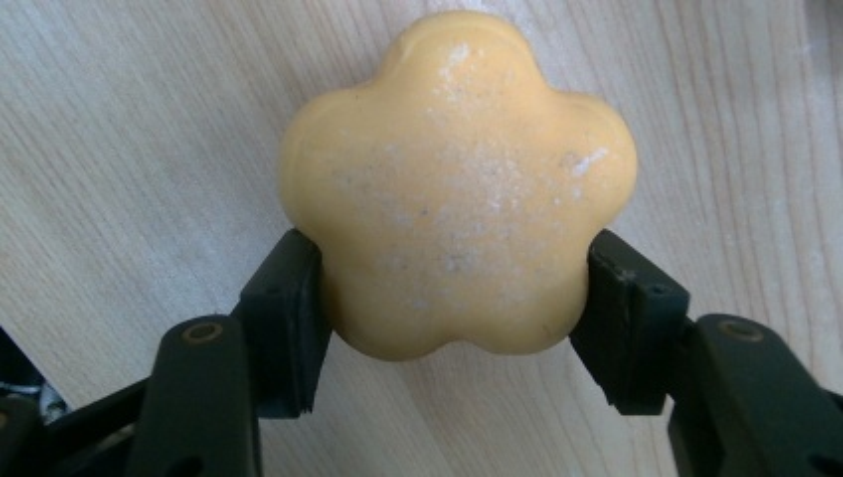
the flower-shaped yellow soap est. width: 2.4 in
